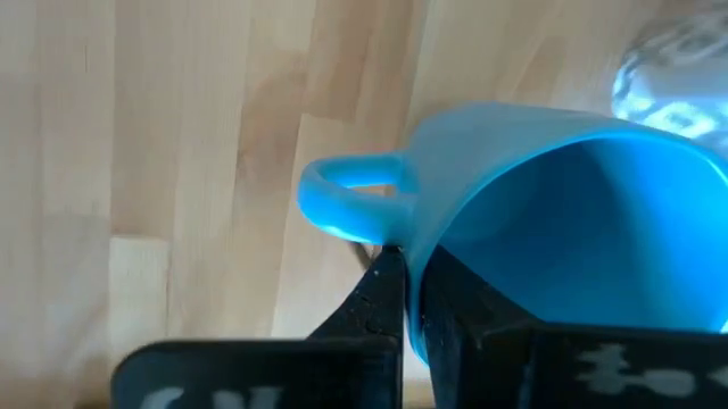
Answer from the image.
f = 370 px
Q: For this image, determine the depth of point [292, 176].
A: About 12.8in
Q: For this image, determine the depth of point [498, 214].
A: About 6.3in
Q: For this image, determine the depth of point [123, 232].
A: About 12.0in
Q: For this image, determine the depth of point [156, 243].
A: About 12.3in
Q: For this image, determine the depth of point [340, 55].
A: About 12.1in
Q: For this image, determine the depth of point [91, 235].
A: About 11.8in
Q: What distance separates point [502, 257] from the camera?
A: About 6.1in
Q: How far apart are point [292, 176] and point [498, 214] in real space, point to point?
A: About 8.1in
